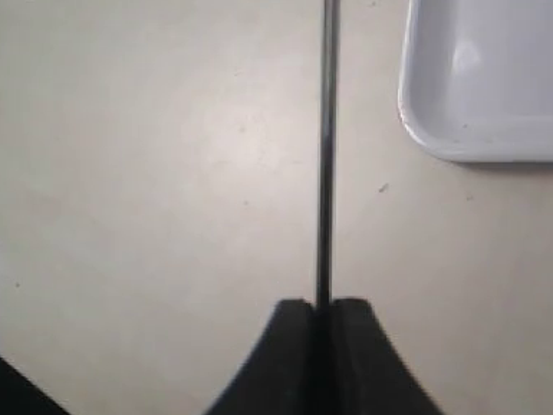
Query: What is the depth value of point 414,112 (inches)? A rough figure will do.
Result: 11 in
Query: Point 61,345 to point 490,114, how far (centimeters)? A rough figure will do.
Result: 27 cm
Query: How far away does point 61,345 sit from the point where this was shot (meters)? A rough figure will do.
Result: 0.41 m
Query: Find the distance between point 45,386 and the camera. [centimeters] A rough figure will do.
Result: 41 cm
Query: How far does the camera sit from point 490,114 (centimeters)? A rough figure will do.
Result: 27 cm
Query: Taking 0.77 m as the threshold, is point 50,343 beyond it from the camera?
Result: no
